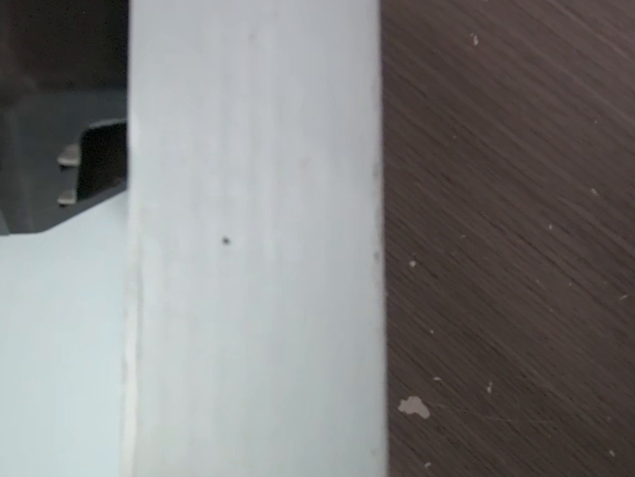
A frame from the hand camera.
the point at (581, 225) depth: 17.4 centimetres
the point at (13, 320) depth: 16.1 centimetres
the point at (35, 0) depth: 5.9 centimetres
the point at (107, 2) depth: 6.8 centimetres
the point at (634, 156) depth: 17.8 centimetres
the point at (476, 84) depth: 18.1 centimetres
